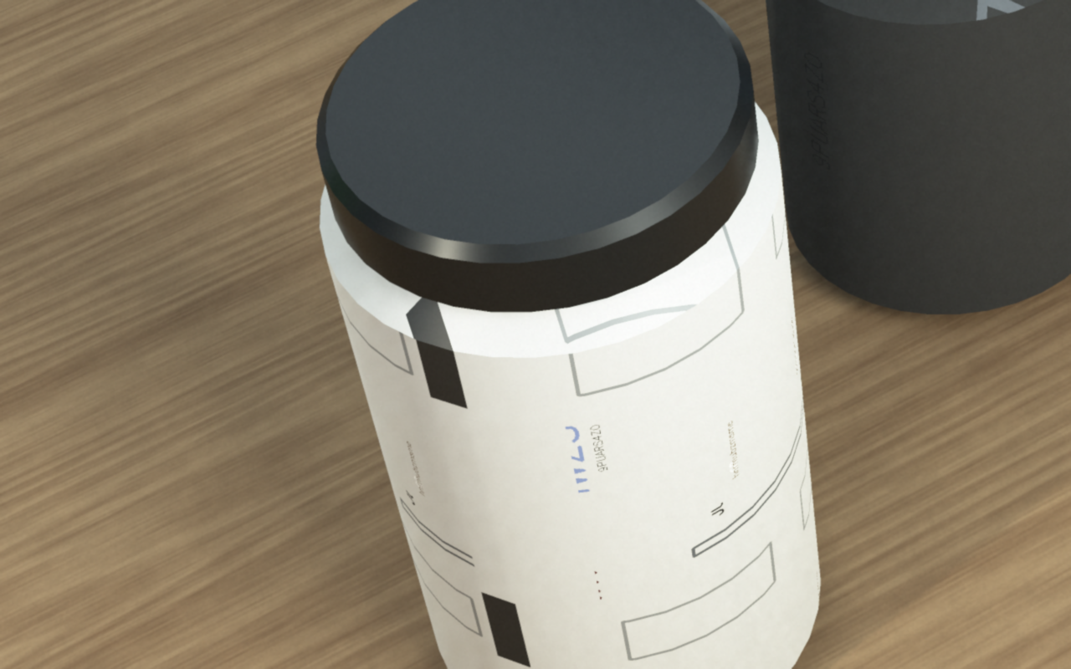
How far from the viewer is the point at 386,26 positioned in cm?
42.0

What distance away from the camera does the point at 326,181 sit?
399mm

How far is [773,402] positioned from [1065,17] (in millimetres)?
111

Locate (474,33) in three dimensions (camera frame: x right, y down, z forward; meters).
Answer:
(-0.010, -0.050, 0.416)

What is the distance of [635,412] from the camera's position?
0.40m

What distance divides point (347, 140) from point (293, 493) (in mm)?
150

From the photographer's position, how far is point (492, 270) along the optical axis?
1.255 feet

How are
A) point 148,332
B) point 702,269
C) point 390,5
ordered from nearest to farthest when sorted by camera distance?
point 702,269
point 148,332
point 390,5

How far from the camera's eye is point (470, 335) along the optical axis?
0.39 metres

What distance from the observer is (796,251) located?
0.56 meters

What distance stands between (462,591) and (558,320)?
0.08 meters

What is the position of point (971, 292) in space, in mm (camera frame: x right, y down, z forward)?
(92, -9, 531)

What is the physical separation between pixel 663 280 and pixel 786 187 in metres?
0.16

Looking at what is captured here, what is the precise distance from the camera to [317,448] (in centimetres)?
54.3

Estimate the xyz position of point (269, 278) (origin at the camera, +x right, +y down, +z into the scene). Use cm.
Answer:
(-6.2, -1.3, 58.2)

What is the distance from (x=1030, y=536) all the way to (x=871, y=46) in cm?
10.3

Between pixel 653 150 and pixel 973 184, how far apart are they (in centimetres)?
13.7

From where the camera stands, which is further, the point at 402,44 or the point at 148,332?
the point at 148,332

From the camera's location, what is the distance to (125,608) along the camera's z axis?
521 mm

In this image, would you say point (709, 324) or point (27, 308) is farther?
point (27, 308)

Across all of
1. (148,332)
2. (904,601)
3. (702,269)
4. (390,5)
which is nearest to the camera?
(702,269)

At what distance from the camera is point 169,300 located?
1.907 ft
